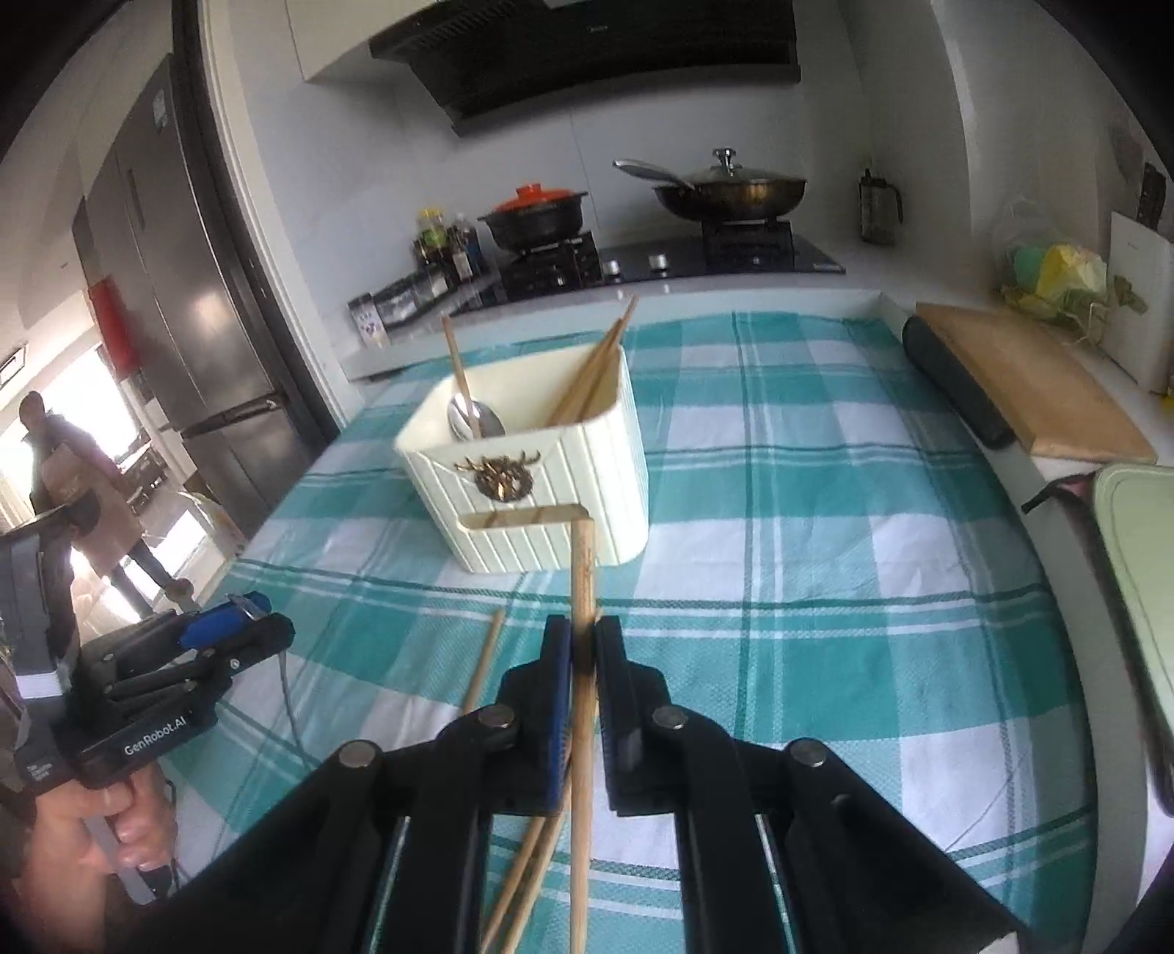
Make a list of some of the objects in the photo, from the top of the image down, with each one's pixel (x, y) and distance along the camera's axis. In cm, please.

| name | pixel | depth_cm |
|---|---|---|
| metal spoon | [637, 169] | 52.4 |
| black frying pan | [728, 191] | 61.3 |
| black pot | [538, 224] | 78.9 |
| black gas stove | [575, 263] | 84.3 |
| metal spoon | [460, 423] | 36.2 |
| white knife holder | [506, 503] | 30.0 |

